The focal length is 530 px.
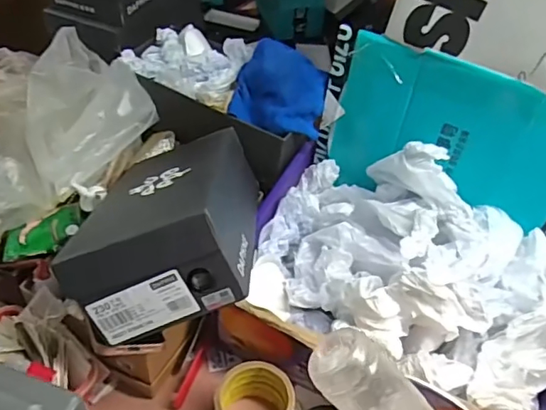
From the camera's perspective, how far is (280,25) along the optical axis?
2.248m

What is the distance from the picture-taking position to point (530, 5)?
1.782 feet

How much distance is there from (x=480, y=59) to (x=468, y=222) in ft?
0.646

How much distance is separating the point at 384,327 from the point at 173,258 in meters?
0.246

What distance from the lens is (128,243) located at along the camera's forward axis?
481 millimetres

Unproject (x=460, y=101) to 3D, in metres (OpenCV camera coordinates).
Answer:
(0.226, -0.125, 0.638)

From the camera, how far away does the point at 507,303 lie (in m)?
0.639

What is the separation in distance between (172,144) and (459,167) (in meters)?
0.416

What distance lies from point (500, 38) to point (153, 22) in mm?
636

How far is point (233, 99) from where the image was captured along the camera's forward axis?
0.776m

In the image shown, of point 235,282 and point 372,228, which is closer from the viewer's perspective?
point 235,282

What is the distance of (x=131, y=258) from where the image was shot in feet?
1.593

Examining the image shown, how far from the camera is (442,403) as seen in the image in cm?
55.3

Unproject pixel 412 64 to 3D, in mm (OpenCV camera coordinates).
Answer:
(169, -170, 640)

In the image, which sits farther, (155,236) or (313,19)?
(313,19)

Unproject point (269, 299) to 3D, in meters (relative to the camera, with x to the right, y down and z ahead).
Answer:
(-0.005, 0.116, 0.650)

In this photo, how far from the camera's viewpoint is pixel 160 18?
0.997 metres

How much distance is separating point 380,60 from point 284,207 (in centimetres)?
22.5

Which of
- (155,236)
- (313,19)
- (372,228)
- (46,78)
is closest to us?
(155,236)

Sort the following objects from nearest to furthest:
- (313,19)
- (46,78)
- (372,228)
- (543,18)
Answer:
(543,18), (46,78), (372,228), (313,19)

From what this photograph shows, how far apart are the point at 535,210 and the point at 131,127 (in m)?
0.551

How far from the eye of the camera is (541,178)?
2.153 feet

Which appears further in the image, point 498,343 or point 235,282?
point 498,343
